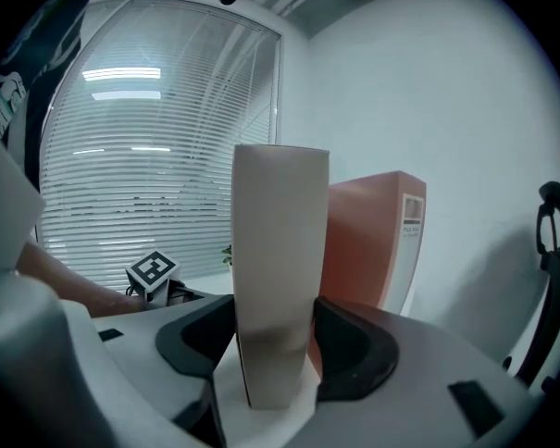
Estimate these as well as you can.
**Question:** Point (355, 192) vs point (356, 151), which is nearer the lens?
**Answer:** Point (355, 192)

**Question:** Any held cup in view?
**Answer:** No

